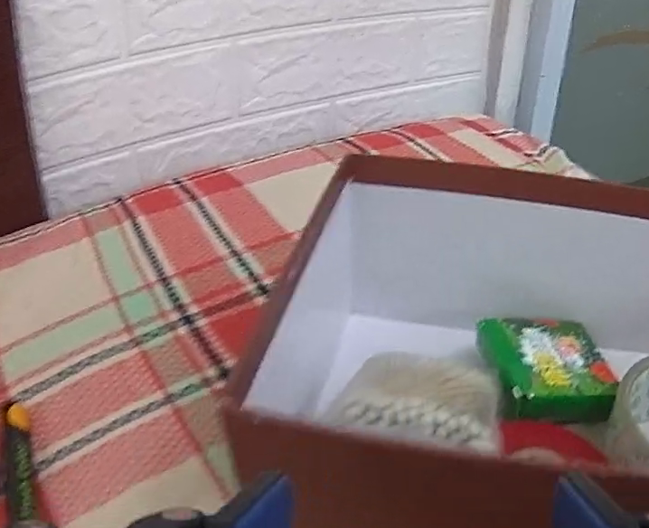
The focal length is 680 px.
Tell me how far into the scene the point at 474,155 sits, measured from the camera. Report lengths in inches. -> Close to 22.0 inches.
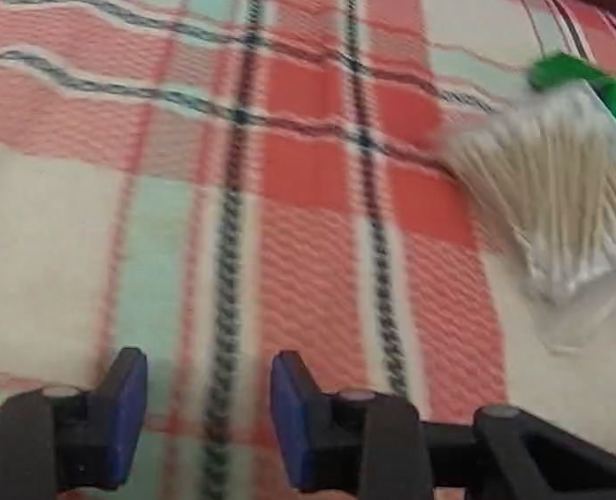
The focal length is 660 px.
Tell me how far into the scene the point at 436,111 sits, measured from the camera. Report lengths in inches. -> Close to 11.1 inches.
